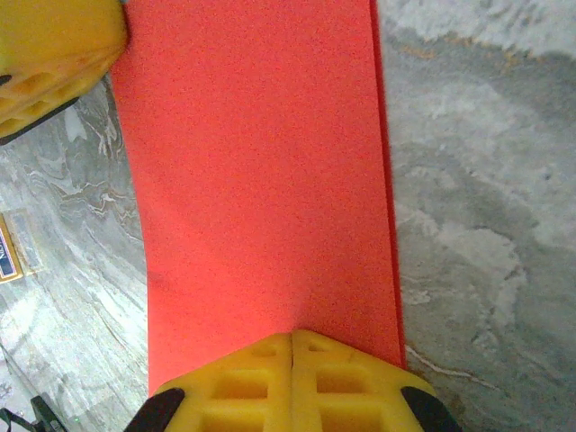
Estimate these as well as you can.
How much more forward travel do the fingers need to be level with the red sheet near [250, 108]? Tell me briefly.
The red sheet: 0.7 in.
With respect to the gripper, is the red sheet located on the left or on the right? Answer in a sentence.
I'm going with left.
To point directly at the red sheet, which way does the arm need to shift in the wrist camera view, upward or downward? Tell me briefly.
Direction: up.
